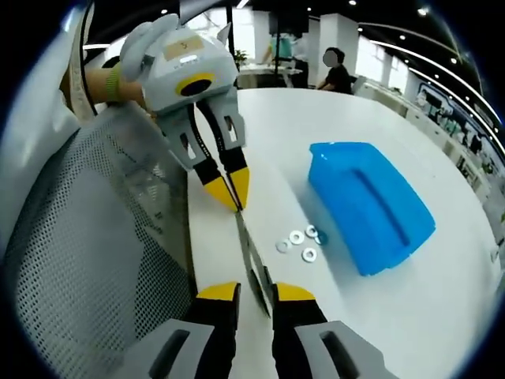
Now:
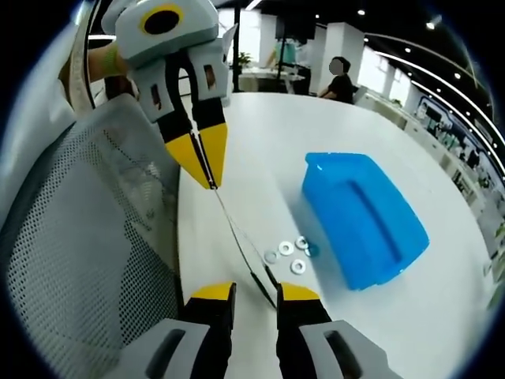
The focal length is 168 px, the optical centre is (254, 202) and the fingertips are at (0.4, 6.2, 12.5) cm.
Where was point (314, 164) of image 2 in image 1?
[319, 154]
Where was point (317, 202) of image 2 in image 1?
[324, 191]
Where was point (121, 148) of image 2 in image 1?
[125, 151]
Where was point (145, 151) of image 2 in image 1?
[149, 152]
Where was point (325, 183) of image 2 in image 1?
[330, 172]
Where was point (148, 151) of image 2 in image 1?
[152, 152]
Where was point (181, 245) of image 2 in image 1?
[194, 245]
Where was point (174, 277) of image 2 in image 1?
[188, 276]
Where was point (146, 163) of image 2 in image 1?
[151, 166]
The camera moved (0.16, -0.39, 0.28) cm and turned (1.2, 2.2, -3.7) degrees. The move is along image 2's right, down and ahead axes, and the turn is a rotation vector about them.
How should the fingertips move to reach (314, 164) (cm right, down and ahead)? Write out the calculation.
In image 1: (319, 154)
Lens distortion: small
With the camera's turn undone = (319, 154) rotated by (-1.2, -2.2, 3.7) degrees = (314, 162)
Disparity in y = 162 − 164 = -2 px, too small to triangulate
Estimated depth ≈ 17.9 cm
Right of the camera ≈ 6.8 cm
Down from the camera ≈ -4.4 cm
From the fingertips = (right, down, depth) − fingertips = (6.8, -4.4, 17.9) − (0.4, 6.2, 12.5) = (6.4, -10.6, 5.4) cm
Between the fingers? no
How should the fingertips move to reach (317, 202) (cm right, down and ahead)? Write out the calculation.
In image 1: (324, 191)
Lens distortion: small
With the camera's turn undone = (324, 191) rotated by (-1.2, -2.2, 3.7) degrees = (317, 199)
Disparity in y = 199 − 202 = -3 px, too small to triangulate
Estimated depth ≈ 19.2 cm
Right of the camera ≈ 7.6 cm
Down from the camera ≈ 0.0 cm
From the fingertips = (right, down, depth) − fingertips = (7.6, 0.0, 19.2) − (0.4, 6.2, 12.5) = (7.2, -6.2, 6.7) cm
Between the fingers? no
